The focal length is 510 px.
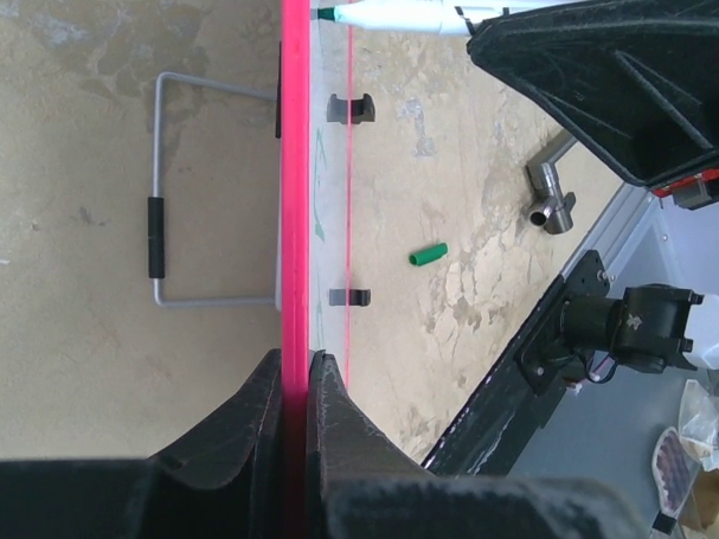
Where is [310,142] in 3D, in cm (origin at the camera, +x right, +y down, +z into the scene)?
(-1.0, -2.7, 10.7)

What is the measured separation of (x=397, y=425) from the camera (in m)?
0.48

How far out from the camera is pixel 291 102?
0.11 m

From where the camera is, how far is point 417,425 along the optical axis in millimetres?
499

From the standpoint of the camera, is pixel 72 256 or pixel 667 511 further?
pixel 667 511

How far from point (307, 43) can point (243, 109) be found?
27.7 cm

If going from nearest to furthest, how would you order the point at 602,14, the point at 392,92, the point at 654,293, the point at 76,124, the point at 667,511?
1. the point at 602,14
2. the point at 76,124
3. the point at 392,92
4. the point at 654,293
5. the point at 667,511

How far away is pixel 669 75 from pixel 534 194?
18.31 inches

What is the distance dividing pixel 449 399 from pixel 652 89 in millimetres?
421

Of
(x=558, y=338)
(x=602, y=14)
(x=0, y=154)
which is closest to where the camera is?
(x=602, y=14)

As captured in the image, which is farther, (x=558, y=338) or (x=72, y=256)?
(x=558, y=338)

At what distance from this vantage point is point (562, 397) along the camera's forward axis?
2.130 ft

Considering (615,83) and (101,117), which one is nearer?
(615,83)

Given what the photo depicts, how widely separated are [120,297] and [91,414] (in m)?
0.07

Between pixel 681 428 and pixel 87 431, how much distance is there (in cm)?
91.1

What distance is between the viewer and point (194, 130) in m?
0.34

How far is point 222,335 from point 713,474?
1414 millimetres

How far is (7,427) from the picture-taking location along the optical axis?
0.920 feet

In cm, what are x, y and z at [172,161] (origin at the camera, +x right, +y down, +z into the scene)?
(-12.5, -7.2, 33.3)

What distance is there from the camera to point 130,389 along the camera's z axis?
324mm

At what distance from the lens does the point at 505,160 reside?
559mm

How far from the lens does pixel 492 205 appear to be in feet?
1.80

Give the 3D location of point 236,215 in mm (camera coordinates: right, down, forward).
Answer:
(-90, -39, 365)
